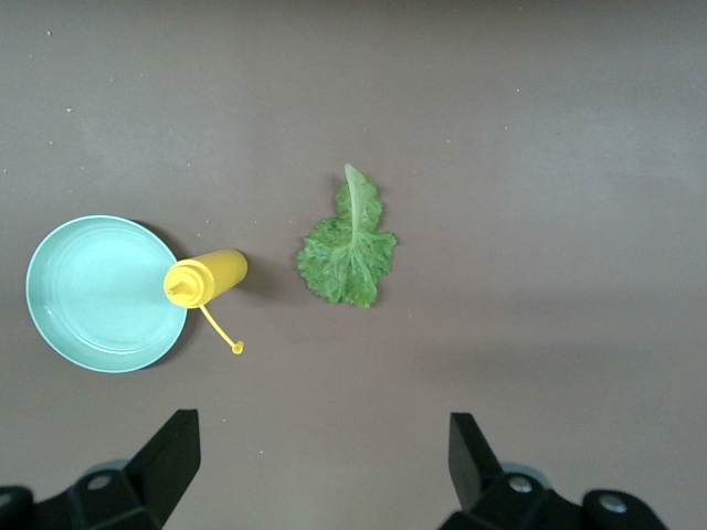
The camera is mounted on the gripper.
Operator: If a person described the lettuce leaf at [345, 256] as being to the left of the yellow squeeze bottle at [194, 281] here, did they get it right?
Robot: no
Operator: If a flashlight at the yellow squeeze bottle at [194, 281] were aimed straight at the lettuce leaf at [345, 256], which way across the photo would its beam point, left or right?
Robot: right
